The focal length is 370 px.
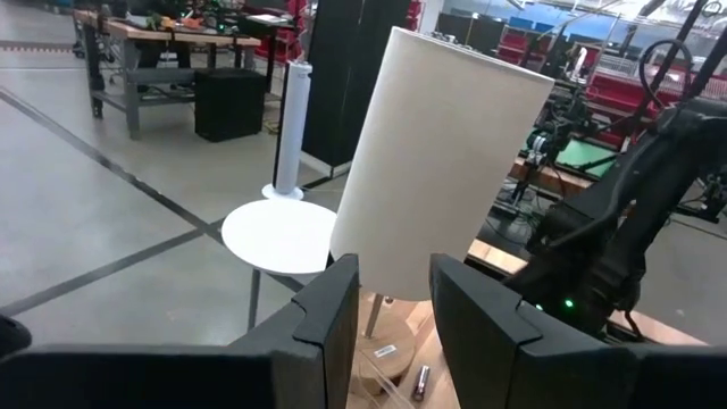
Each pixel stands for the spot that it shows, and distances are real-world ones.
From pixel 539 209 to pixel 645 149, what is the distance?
98.40 inches

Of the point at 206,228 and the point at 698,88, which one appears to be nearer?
the point at 698,88

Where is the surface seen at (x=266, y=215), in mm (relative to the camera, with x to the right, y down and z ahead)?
(-315, 25, 1166)

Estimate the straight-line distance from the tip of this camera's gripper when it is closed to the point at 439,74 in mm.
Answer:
199

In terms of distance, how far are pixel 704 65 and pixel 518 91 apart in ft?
5.044

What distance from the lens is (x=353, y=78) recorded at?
9.372 ft

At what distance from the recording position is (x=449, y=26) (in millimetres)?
4597

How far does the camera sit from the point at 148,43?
3.034m

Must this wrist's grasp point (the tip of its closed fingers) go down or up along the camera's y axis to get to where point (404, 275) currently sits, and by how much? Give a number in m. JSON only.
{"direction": "down", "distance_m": 0.047}

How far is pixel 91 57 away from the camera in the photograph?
10.257ft

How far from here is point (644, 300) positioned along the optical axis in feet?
7.750

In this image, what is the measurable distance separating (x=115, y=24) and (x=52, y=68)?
2362 millimetres

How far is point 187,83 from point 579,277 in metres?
3.927

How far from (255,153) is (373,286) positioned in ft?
10.163

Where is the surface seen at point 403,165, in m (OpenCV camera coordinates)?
(0.032, -0.035, 0.306)

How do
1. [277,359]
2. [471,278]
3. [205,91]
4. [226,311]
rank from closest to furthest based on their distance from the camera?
[277,359] < [471,278] < [226,311] < [205,91]

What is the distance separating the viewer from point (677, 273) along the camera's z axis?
2.766m

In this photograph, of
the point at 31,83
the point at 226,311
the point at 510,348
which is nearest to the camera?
the point at 510,348

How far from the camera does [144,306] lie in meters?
1.595

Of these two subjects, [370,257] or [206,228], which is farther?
[206,228]

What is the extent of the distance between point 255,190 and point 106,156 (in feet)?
3.761

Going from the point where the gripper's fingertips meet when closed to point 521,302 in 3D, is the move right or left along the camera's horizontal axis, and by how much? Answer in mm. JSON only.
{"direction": "right", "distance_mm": 22}

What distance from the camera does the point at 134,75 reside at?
2.898m

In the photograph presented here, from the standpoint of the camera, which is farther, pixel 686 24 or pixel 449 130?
pixel 686 24

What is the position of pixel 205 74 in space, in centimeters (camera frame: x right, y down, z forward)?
(-135.6, -112.2, 308.4)

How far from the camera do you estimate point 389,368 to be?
1.525 feet

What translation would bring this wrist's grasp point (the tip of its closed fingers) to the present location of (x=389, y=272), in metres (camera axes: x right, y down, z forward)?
(0.012, 0.044, 0.248)
